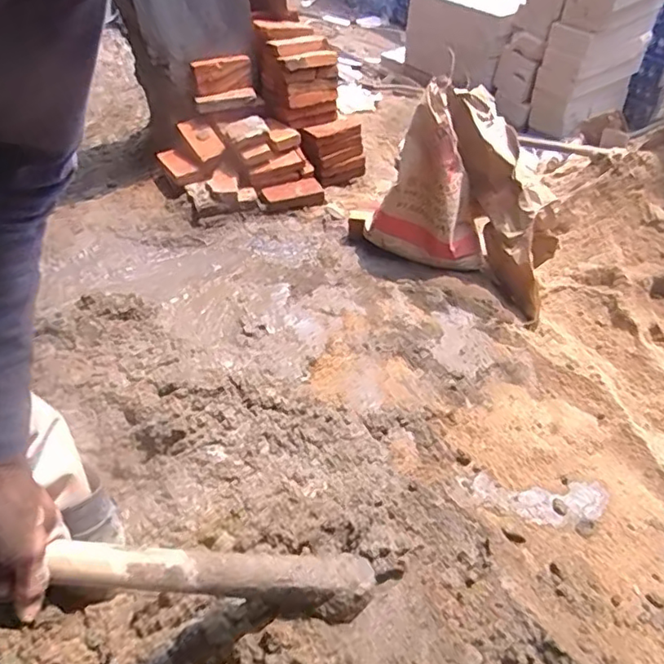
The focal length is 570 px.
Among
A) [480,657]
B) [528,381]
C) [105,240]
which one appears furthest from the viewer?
[105,240]

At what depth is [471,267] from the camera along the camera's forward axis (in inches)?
66.61

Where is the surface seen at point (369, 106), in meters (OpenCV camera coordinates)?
(0.172, -1.037, 2.557)

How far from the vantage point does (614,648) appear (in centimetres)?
87.6

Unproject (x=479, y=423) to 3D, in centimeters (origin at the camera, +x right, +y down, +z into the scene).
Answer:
(32.0, 19.6, 123.0)

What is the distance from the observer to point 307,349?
1375 millimetres

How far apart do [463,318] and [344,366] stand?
38.0cm

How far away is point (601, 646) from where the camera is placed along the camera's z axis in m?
0.88

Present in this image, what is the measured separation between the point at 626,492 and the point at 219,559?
89.1 cm

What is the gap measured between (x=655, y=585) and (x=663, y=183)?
1.17 m

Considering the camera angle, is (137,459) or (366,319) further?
(366,319)

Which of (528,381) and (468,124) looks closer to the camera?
(528,381)

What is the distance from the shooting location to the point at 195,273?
5.234 feet

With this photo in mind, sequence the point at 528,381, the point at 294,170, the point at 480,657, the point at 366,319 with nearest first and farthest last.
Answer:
the point at 480,657 → the point at 528,381 → the point at 366,319 → the point at 294,170

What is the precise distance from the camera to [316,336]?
140.1 centimetres

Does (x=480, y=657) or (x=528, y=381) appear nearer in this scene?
(x=480, y=657)

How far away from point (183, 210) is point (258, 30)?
613 millimetres

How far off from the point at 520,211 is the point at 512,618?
3.281ft

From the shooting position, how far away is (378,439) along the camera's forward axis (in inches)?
46.14

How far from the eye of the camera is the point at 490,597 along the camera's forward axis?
2.971 ft

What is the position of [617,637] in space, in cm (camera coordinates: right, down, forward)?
(45.2, 48.1, 90.6)

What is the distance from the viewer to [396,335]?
143.9cm

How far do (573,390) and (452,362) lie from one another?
0.29m
